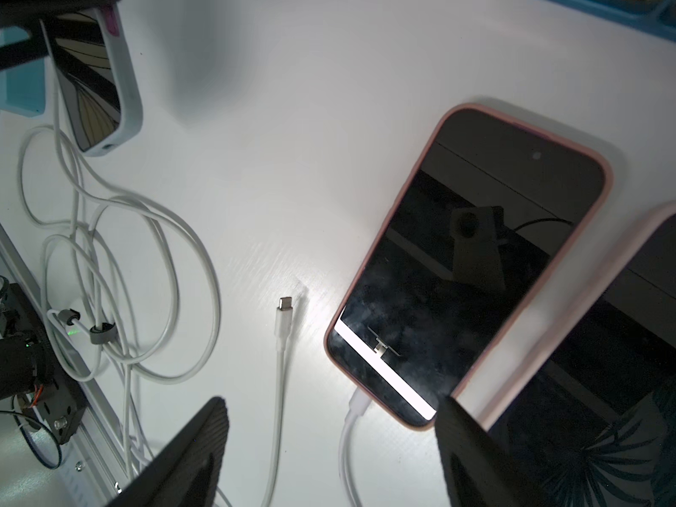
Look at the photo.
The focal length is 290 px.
Current distance from fingertips to the pink-cased phone at pixel [471, 261]?
A. 51 millimetres B. 294 millimetres C. 92 millimetres D. 164 millimetres
C
